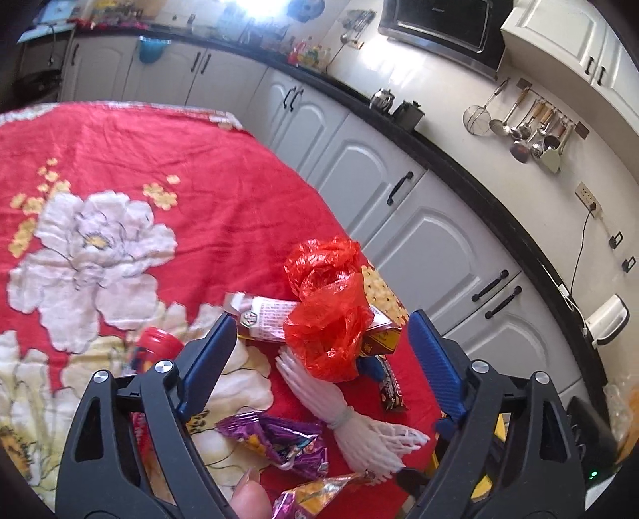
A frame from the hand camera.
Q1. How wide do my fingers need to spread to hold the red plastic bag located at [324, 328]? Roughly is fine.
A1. 5 centimeters.

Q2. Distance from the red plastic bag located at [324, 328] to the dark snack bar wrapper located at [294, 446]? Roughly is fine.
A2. 8 centimeters.

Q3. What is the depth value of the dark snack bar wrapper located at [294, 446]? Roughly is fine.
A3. 11 centimeters.

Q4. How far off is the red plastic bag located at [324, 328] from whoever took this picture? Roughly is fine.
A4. 14 centimeters.

